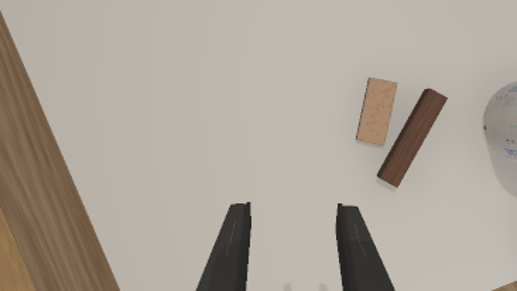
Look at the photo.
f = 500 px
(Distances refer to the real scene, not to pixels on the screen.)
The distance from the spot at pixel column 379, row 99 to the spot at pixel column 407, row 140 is 4.4 centimeters.
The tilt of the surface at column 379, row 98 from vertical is 90°.
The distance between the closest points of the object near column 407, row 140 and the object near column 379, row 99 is 0.8 centimeters.
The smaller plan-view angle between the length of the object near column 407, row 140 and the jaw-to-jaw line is 63°.
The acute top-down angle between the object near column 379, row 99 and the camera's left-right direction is 79°.
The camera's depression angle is 84°.
